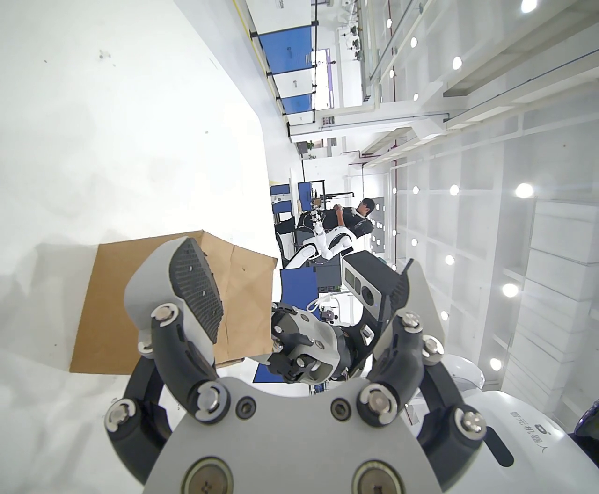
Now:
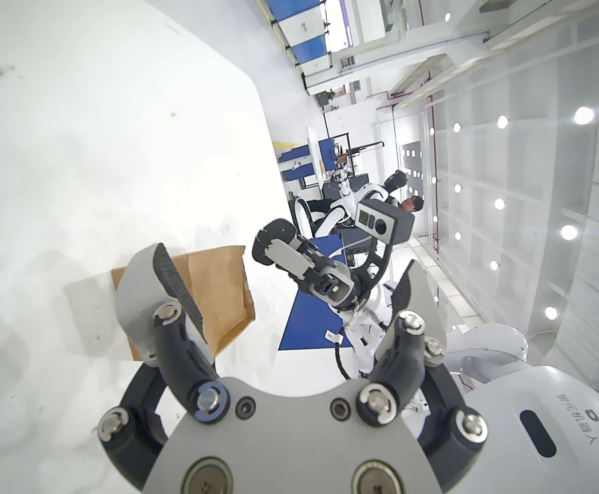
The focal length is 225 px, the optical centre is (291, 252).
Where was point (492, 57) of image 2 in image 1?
[449, 134]
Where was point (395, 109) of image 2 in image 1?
[365, 167]
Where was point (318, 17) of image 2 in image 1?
[308, 78]
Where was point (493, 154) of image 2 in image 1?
[445, 215]
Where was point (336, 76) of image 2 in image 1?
[317, 130]
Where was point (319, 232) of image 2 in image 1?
[290, 265]
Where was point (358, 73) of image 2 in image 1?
[336, 131]
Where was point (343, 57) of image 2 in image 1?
[325, 116]
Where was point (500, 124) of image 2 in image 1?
[452, 191]
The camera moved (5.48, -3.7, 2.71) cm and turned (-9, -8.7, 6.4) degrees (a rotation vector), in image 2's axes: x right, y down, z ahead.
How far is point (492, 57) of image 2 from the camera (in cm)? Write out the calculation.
In image 1: (449, 134)
Lens distortion: too large to triangulate
Depth ≈ 353.1 cm
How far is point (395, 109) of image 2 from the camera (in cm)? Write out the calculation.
In image 1: (365, 167)
Lens distortion: small
With the camera's turn undone = (365, 167) rotated by (9, 8.7, -6.4) degrees = (399, 105)
Shift in x = 399 - 395 = 4 px, too small to triangulate
Depth ≈ 573.2 cm
